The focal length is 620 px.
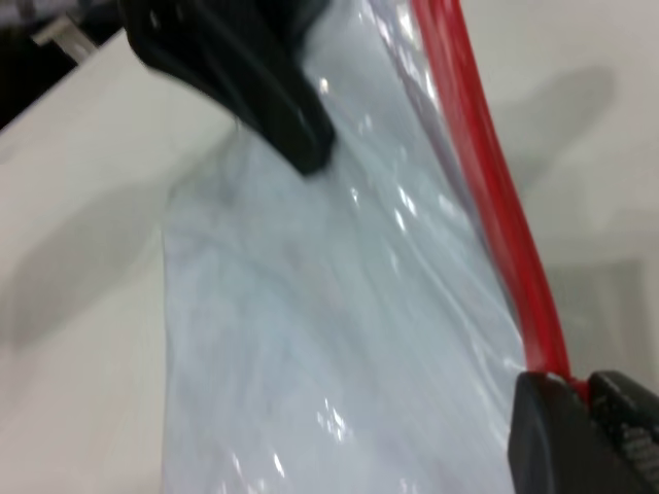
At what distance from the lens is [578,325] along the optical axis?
223 millimetres

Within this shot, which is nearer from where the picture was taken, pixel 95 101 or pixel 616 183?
pixel 616 183

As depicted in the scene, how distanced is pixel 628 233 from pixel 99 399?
10.80 inches

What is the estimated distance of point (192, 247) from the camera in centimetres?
36.4

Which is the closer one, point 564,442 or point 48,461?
point 564,442

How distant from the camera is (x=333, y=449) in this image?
0.250m

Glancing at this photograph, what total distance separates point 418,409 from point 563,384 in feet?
0.404

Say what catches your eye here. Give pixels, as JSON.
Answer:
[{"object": "red zipper", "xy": [510, 237]}]

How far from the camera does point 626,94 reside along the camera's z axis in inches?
10.23

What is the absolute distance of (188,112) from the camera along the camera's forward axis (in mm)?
449

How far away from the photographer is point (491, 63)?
315mm

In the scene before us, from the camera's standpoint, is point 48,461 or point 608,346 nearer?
point 608,346

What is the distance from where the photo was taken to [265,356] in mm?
292

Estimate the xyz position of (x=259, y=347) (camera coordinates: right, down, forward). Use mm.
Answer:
(-30, 45, 297)

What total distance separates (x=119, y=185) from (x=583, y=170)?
1.048 ft

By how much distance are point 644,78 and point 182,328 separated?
0.247 metres

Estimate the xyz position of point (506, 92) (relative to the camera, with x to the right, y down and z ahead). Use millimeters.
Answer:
(86, -76, 299)

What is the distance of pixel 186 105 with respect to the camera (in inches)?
17.94
